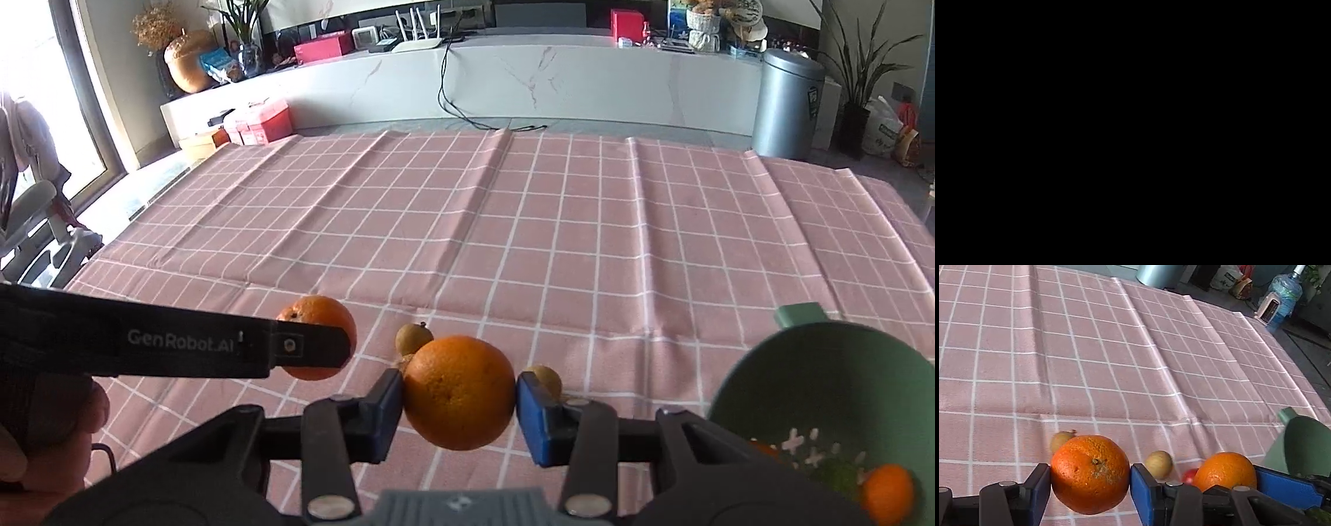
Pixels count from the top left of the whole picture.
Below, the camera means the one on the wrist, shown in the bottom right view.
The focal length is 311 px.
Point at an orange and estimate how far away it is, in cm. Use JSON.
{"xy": [1089, 473], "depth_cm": 13.7}
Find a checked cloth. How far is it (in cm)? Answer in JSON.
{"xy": [968, 353], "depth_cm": 30.6}
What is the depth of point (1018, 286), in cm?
42.9
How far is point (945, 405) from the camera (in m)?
0.254
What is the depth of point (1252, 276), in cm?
227.5
